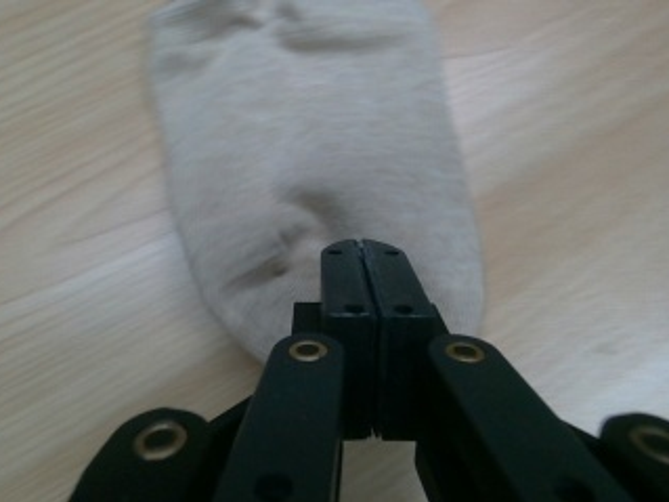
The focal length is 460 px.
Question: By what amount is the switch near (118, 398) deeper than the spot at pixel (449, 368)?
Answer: I can't tell, because I don't see any switch.

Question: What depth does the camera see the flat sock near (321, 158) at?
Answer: About 4.6in

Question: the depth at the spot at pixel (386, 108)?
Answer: About 5.0in

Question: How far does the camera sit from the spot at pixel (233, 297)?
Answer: About 4.0in

